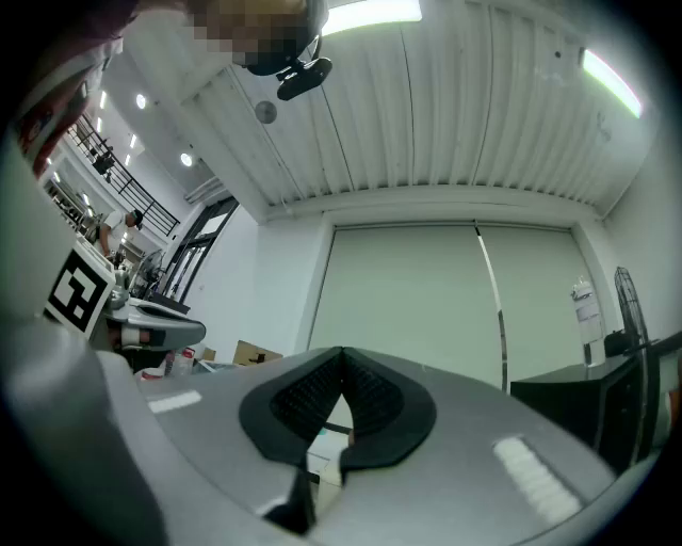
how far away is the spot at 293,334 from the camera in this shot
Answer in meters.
~1.294m
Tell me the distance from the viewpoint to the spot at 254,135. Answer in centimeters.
~135.1cm
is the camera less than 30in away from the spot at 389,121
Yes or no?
no
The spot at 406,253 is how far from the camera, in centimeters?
~161.4cm
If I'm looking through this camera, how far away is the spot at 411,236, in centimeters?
~170.0cm
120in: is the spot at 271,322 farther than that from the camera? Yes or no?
no
